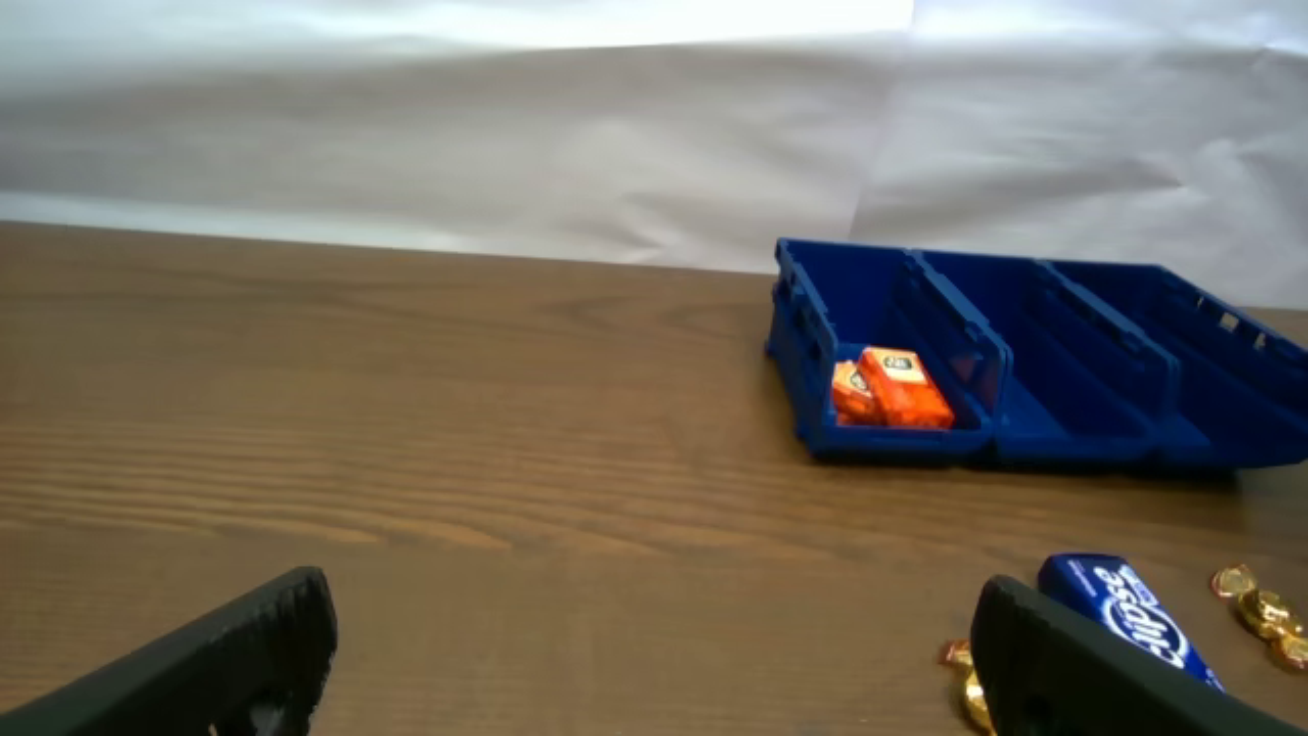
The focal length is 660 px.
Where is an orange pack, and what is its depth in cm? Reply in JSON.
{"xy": [910, 401], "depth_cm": 38.0}
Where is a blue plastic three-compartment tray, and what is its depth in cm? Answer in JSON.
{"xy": [1100, 369], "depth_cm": 41.2}
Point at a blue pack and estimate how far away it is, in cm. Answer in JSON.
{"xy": [1092, 583], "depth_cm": 29.0}
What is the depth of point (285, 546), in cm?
30.8
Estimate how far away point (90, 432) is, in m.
0.363
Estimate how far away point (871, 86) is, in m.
0.516
